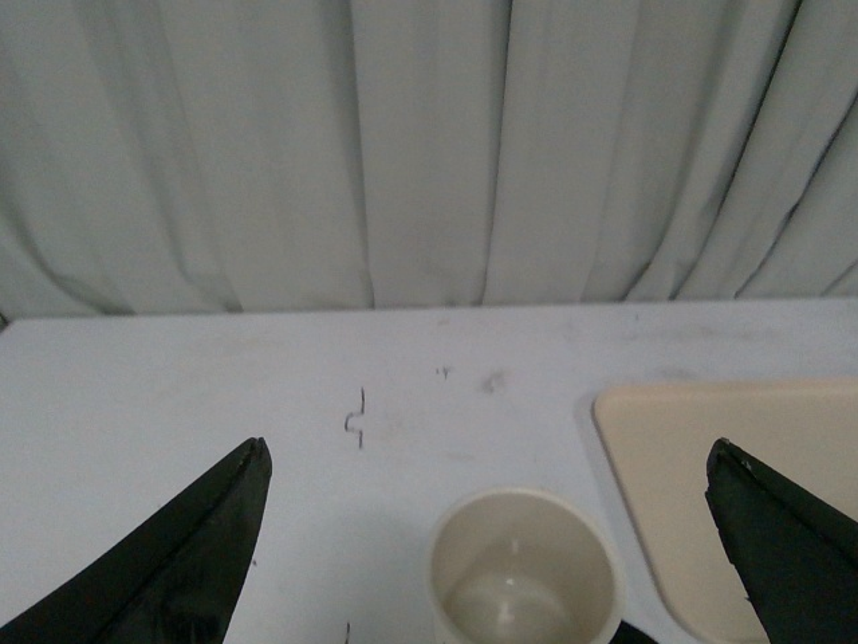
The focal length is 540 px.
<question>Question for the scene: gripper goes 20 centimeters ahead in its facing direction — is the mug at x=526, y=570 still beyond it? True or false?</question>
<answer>false</answer>
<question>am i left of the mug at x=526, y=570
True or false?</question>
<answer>true</answer>
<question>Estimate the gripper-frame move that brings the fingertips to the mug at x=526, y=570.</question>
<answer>right: 5.1 centimeters, down: 22.3 centimeters, forward: 13.3 centimeters</answer>
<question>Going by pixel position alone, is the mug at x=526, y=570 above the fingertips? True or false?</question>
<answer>false</answer>
